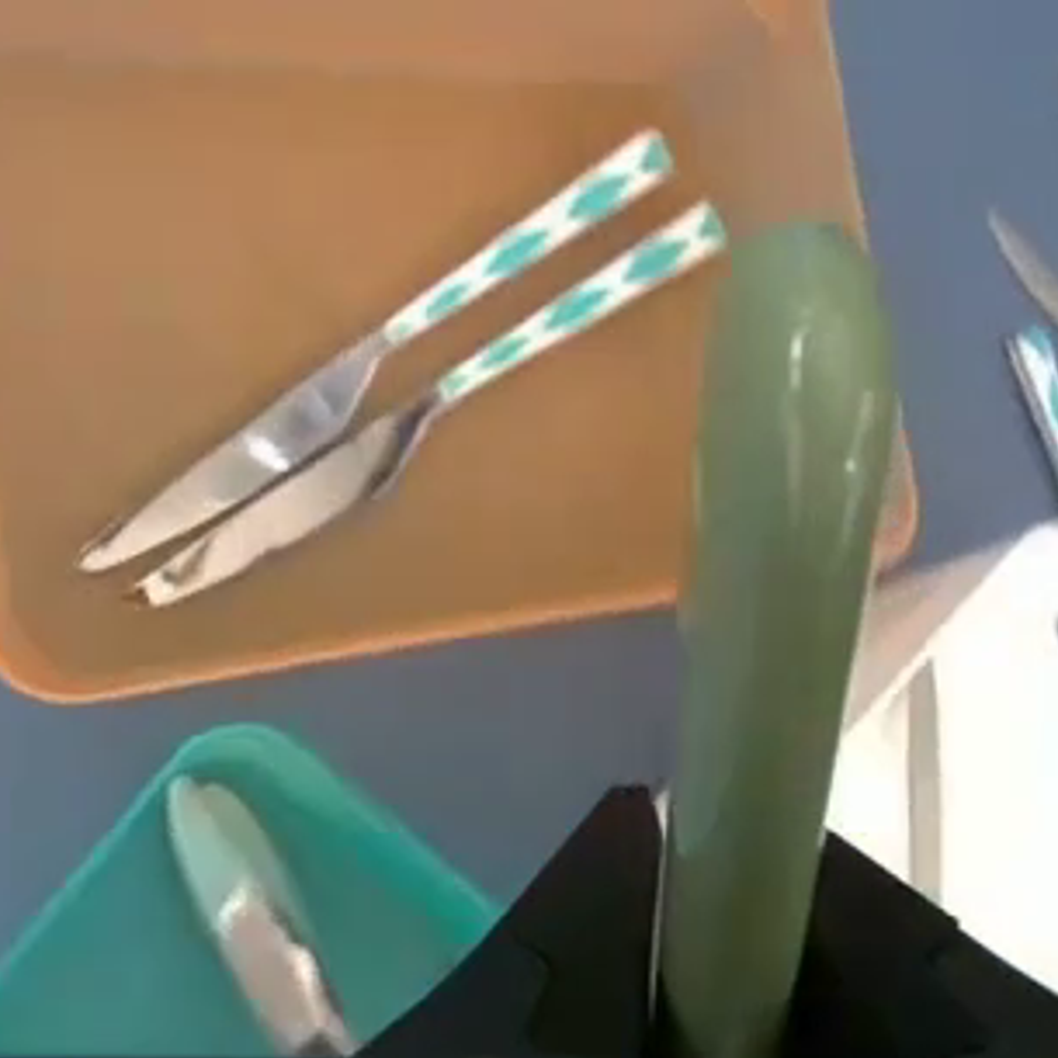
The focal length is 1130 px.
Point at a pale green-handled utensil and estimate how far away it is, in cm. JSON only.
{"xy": [799, 393], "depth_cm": 5.6}
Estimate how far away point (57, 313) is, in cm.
30.0
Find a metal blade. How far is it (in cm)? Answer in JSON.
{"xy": [306, 417], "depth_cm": 32.3}
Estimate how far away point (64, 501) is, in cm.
29.7
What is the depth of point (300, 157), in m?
0.331
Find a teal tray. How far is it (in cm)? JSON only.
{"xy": [105, 986], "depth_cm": 29.2}
